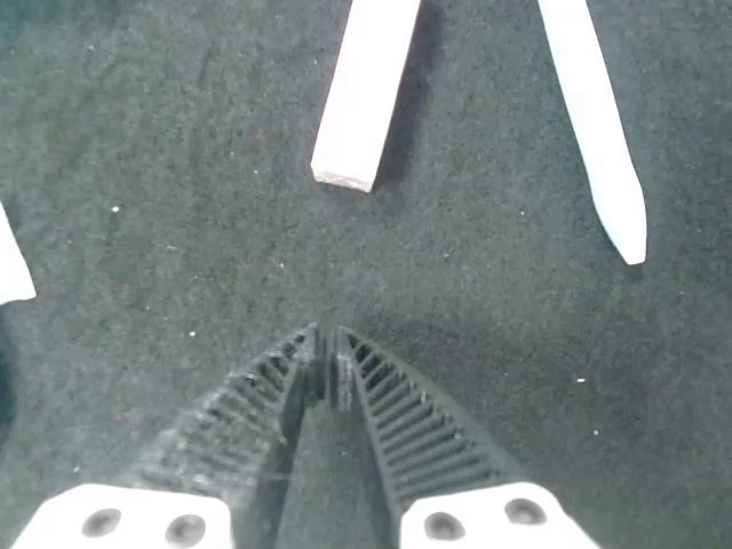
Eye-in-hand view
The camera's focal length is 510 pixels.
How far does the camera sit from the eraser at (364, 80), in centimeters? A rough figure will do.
15cm.
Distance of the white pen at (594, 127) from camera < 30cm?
Yes.
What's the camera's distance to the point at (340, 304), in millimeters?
153mm.
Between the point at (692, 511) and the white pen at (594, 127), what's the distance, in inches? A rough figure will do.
5in.
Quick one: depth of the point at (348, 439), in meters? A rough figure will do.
0.15m.
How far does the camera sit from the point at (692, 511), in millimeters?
155mm.
